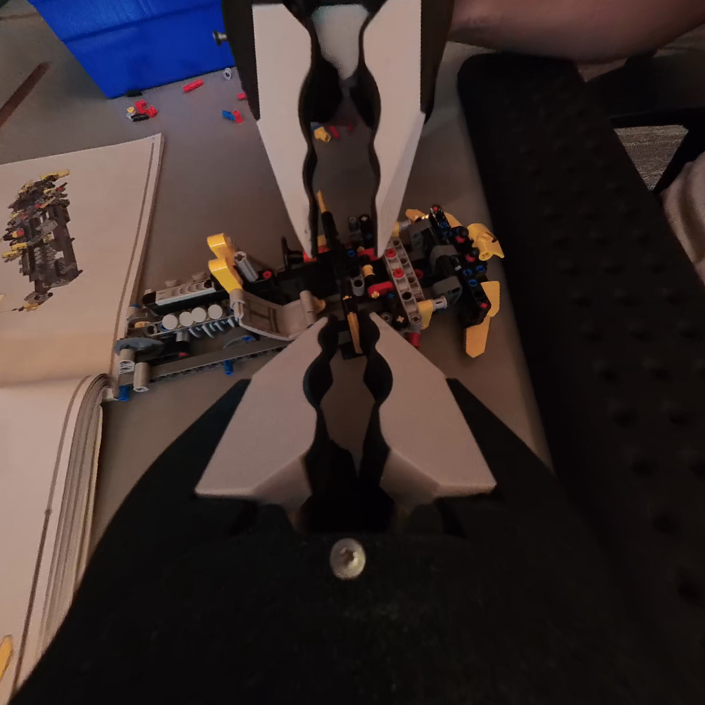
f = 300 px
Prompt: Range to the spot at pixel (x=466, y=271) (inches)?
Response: 7

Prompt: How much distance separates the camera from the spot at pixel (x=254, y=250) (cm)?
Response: 23

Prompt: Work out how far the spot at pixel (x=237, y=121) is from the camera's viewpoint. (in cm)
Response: 30

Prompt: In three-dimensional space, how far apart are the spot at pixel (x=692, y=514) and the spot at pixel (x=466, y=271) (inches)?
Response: 6

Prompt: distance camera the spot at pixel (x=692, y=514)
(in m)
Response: 0.12

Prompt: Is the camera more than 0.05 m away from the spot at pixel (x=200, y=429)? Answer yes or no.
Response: yes

